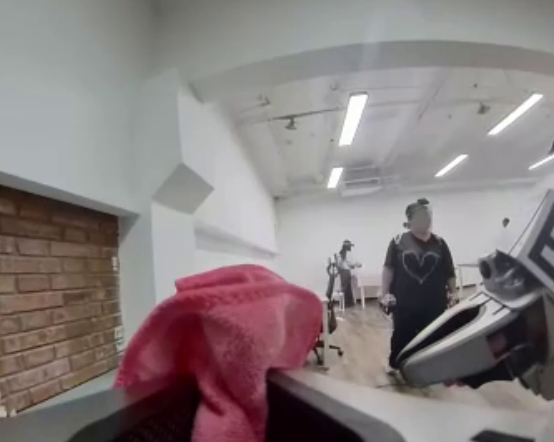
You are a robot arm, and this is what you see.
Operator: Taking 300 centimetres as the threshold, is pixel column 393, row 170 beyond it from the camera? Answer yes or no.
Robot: yes
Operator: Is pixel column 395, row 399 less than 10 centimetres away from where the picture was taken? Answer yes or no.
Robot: yes
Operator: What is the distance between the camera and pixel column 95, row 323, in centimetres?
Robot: roughly 73.3 centimetres
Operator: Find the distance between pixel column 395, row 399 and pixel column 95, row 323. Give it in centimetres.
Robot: roughly 102.9 centimetres
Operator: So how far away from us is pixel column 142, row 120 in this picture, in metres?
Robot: roughly 1.022 metres
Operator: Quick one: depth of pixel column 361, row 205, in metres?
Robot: roughly 5.109 metres
